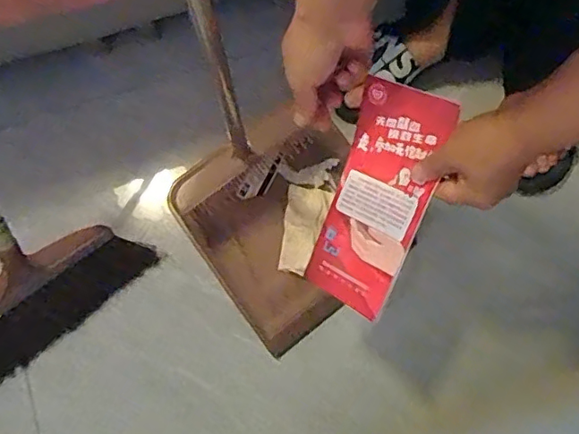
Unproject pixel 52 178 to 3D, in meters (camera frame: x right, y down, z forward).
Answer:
(-0.331, -0.055, 0.789)

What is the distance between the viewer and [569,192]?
861mm

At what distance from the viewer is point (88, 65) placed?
75.4 centimetres

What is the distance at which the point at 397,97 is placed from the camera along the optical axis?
479 millimetres

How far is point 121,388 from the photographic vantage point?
743mm

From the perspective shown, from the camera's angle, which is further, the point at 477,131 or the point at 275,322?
the point at 275,322

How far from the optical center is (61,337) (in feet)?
2.431

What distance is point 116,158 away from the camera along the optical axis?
0.831m

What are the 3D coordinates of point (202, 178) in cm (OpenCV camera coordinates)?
(-10.6, -4.8, 68.3)

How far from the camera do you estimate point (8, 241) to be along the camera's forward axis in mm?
633

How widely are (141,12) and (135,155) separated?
209mm

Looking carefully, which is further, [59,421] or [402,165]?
[59,421]

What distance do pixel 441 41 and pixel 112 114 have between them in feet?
1.561

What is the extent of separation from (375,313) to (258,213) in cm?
30.5

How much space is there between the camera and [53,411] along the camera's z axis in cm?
73.0

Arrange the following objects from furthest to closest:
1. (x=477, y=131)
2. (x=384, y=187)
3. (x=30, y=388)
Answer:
(x=30, y=388)
(x=384, y=187)
(x=477, y=131)

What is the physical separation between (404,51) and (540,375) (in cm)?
47.7

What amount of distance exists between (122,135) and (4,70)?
0.176 m

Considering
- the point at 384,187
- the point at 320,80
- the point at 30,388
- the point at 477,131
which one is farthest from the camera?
the point at 30,388

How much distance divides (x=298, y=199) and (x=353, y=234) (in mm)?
245

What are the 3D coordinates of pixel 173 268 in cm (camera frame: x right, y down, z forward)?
(-15.6, 6.9, 75.7)

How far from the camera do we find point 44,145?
76.7 cm
